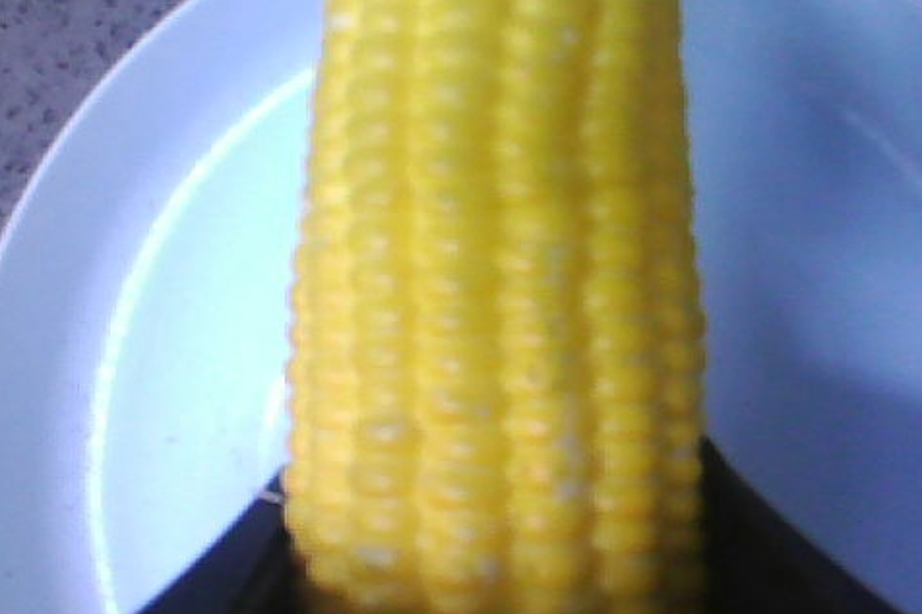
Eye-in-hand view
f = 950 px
**To shove the plate at [897, 312] toward the middle of the image, which side of it do you press on, left or right? Answer in JSON.**
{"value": "right"}

**If we cropped this photo down to only its right half, would the part of the plate at [897, 312] still be in it? Answer in JSON.**
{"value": "yes"}

